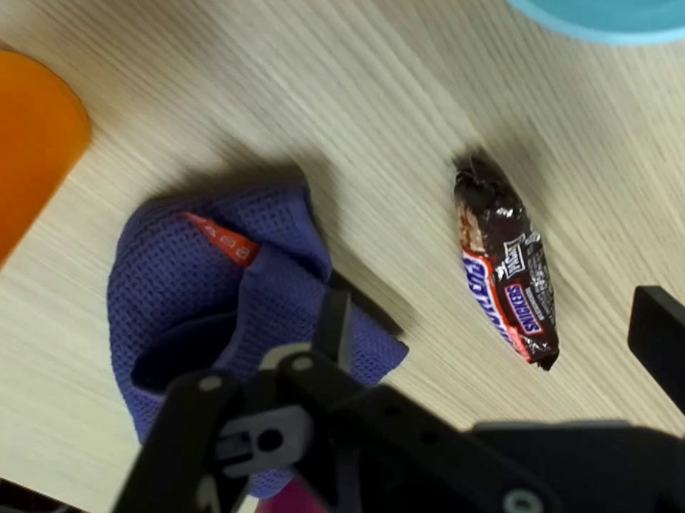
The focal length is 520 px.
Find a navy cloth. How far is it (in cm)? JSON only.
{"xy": [173, 286], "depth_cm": 25.8}
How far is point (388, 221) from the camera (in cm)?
26.4
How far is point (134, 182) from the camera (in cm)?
26.3
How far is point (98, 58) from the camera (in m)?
0.220
